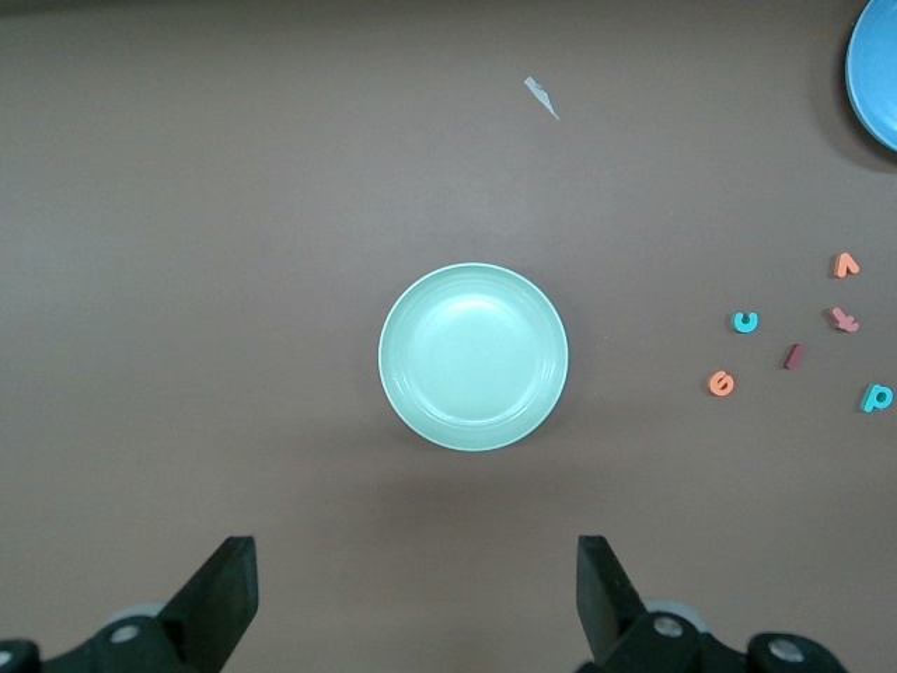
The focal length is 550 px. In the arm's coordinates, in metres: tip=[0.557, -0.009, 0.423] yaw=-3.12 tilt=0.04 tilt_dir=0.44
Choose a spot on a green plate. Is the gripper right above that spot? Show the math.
Green plate: pixel (474, 356)
Going straight down, the gripper lands at: (459, 359)
Offset right in the picture ≈ 0.016 m
Offset up in the picture ≈ 0.003 m
Picture right, in the arm's axes = (cos(yaw), sin(yaw)) = (cos(-3.12), sin(-3.12)) = (-1.000, -0.022)
Picture up, in the arm's axes = (-sin(yaw), cos(yaw)) = (0.022, -1.000)
Move = offset right × picture right + offset up × picture up = 0.016 × (-1.000, -0.022) + 0.003 × (0.022, -1.000) = (-0.016, -0.003) m
Target = tip + move = (0.557, -0.009) + (-0.016, -0.003) = (0.541, -0.012) m
Length of the move = √((-0.016)² + (-0.003)²) = 0.016 m
Lined up (within 0.02 m)? 0.016 < 0.02, so yes
